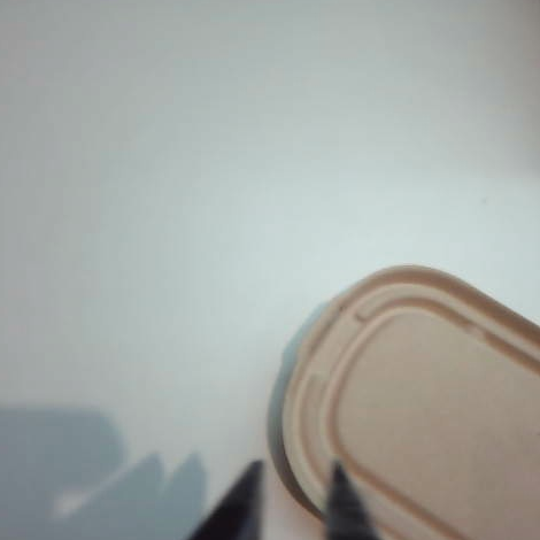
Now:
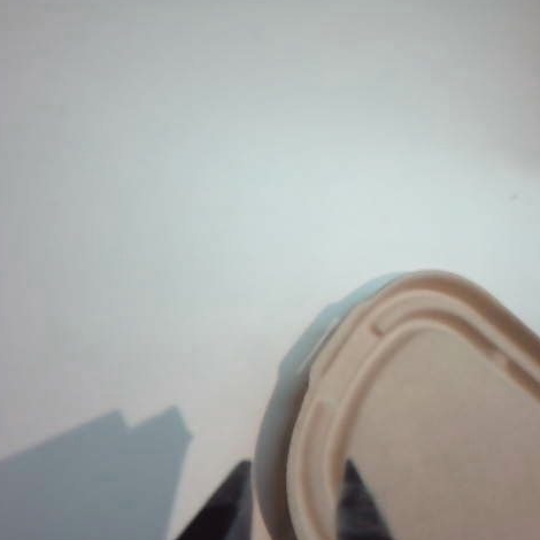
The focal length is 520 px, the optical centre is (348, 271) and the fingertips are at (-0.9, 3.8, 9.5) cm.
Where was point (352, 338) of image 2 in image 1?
[337, 325]
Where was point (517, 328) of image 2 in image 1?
[491, 306]
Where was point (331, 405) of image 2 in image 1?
[323, 377]
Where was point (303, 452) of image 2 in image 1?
[300, 413]
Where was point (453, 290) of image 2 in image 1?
[427, 280]
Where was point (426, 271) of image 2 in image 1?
[399, 267]
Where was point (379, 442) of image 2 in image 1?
[367, 403]
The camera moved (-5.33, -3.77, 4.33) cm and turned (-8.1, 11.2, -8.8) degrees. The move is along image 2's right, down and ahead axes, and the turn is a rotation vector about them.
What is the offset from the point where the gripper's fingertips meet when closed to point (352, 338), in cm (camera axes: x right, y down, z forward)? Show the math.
Match in image 1: (337, 325)
Lens distortion: small
With the camera's turn undone = (337, 325) rotated by (8.1, -11.2, 8.8) degrees = (231, 241)
Disparity in x = 231 - 352 = -121 px
Pixels from centre = 231 - 348 = -117 px
Depth = (focal length * move right - pixels from centre * move ahead) / disparity = (520 * (-5.33) - (-117) * 4.33) / (-121) = (-2771.6 - (-506.61)) / (-121) = -2264.99 / (-121) = 18.7 cm
Right of the camera = (x - centre x) * depth / focal length = (352 - 348) * 18.7 / 520 = 0.1 cm
Down from the camera = (y - centre y) * depth / focal length = (338 - 271) * 18.7 / 520 = 2.4 cm
Offset = (right, down, depth) - fingertips = (0.1, 2.4, 18.7) - (-0.9, 3.8, 9.5) = (1.0, -1.4, 9.2) cm
Between the fingers? no
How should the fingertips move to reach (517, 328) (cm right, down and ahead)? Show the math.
Match in image 1: (491, 306)
Lens distortion: small
With the camera's turn undone = (491, 306) rotated by (8.1, -11.2, 8.8) degrees = (385, 246)
Disparity in x = 385 - 517 = -132 px
Pixels from centre = 385 - 348 = 37 px
Depth = (focal length * move right - pixels from centre * move ahead) / disparity = (520 * (-5.33) - 37 * 4.33) / (-132) = (-2771.6 - 160.21) / (-132) = -2931.81 / (-132) = 22.2 cm
Right of the camera = (x - centre x) * depth / focal length = (517 - 348) * 22.2 / 520 = 7.2 cm
Down from the camera = (y - centre y) * depth / focal length = (328 - 271) * 22.2 / 520 = 2.4 cm
Offset = (right, down, depth) - fingertips = (7.2, 2.4, 22.2) - (-0.9, 3.8, 9.5) = (8.1, -1.4, 12.7) cm
Between the fingers? no
